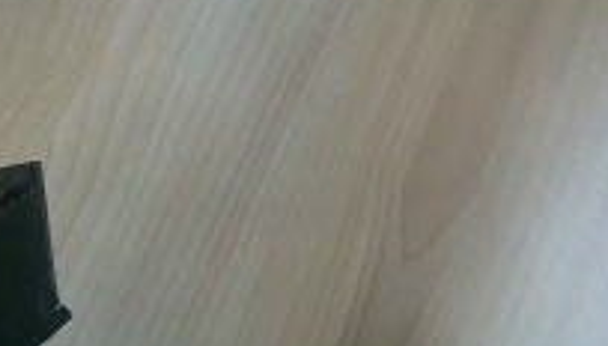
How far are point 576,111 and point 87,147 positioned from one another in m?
0.17

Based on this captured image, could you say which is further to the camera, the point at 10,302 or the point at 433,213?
the point at 433,213

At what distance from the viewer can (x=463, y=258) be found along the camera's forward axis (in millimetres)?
202

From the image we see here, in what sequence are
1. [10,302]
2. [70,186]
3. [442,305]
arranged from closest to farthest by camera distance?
[10,302] < [442,305] < [70,186]

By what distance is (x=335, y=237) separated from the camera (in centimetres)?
20.8

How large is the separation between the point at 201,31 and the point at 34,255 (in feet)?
0.53

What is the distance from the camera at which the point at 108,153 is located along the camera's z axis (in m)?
0.22

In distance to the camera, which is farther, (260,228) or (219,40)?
(219,40)

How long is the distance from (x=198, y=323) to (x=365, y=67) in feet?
0.34

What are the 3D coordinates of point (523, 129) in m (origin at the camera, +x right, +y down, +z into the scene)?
(0.072, -0.014, 0.212)

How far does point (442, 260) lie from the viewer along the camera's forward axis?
0.20 meters

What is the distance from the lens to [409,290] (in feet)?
0.66

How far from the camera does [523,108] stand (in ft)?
0.70

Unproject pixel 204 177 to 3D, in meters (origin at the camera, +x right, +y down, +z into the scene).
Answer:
(-0.034, 0.002, 0.218)

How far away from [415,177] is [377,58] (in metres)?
0.04

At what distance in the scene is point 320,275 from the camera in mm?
205

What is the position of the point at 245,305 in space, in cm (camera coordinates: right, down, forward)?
(-1.8, 4.2, 20.4)

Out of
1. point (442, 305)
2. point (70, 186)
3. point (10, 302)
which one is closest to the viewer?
point (10, 302)

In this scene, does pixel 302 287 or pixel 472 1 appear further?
pixel 472 1

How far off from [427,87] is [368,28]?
0.100 feet

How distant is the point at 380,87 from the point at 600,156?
0.07 m

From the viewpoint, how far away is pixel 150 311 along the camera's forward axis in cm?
20.7

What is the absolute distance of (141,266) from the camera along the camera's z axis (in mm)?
211
